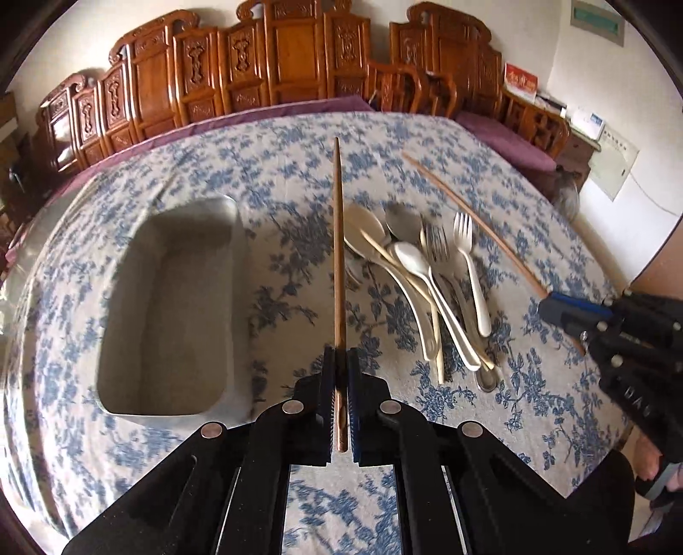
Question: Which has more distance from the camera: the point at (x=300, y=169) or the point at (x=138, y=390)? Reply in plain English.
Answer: Looks like the point at (x=300, y=169).

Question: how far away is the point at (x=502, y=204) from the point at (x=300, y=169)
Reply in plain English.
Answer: Roughly 0.322 m in a straight line.

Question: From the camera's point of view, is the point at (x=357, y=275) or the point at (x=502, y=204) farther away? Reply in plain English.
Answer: The point at (x=502, y=204), I'd say.

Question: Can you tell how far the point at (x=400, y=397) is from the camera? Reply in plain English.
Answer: 0.185 m, roughly.

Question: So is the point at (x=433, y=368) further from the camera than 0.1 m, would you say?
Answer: yes

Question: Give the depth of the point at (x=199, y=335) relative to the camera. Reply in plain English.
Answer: Approximately 0.207 m.

